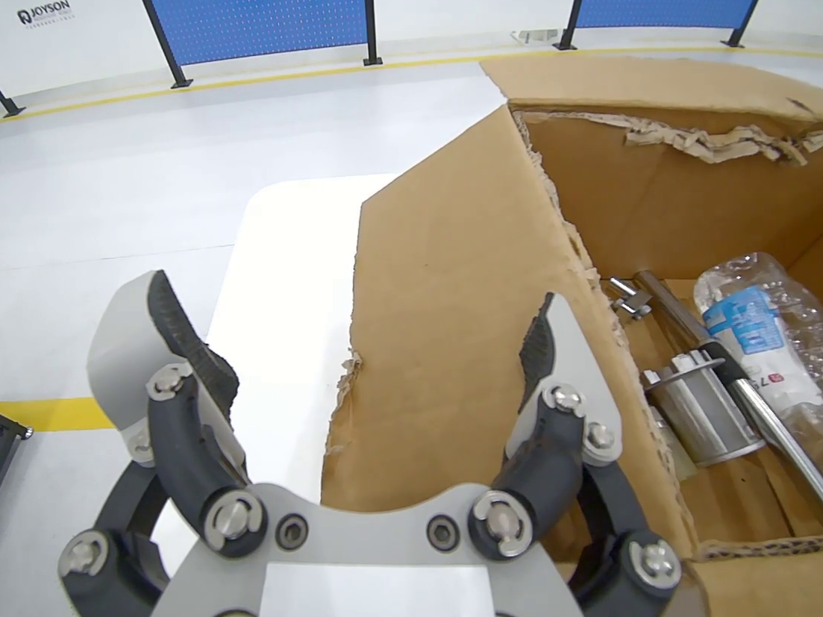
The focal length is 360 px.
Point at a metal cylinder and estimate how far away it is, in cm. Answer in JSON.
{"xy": [700, 411], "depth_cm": 20.8}
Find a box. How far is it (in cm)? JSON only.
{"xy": [674, 168], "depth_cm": 22.6}
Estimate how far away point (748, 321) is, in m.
0.238
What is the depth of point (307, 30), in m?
2.473
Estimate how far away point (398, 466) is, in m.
0.125
